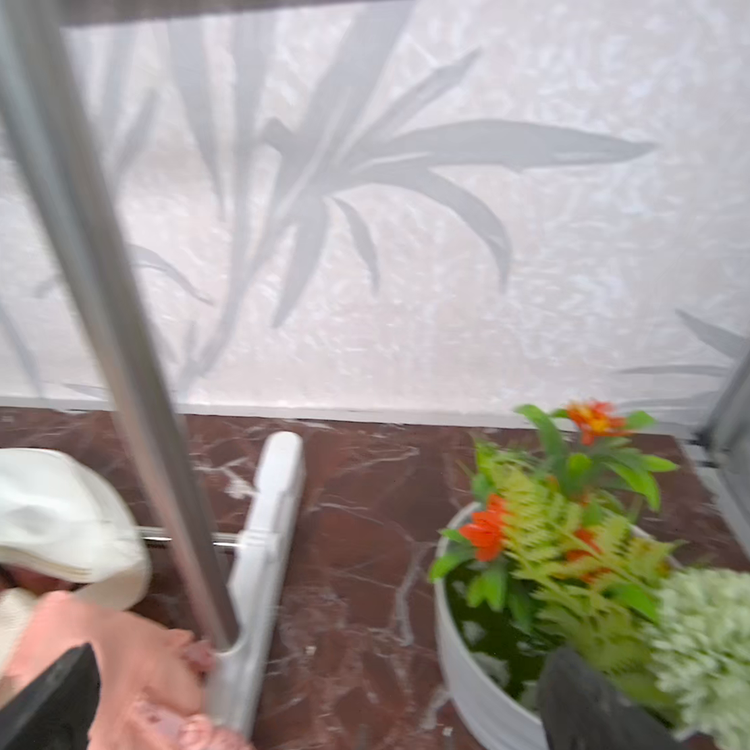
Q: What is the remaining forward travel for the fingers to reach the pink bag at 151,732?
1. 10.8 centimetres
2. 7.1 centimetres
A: 2.
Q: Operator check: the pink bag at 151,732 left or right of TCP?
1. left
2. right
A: 1.
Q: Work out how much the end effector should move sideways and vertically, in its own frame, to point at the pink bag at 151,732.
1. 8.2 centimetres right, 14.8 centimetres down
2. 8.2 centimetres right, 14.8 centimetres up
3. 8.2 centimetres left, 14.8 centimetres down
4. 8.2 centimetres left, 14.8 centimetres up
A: 3.
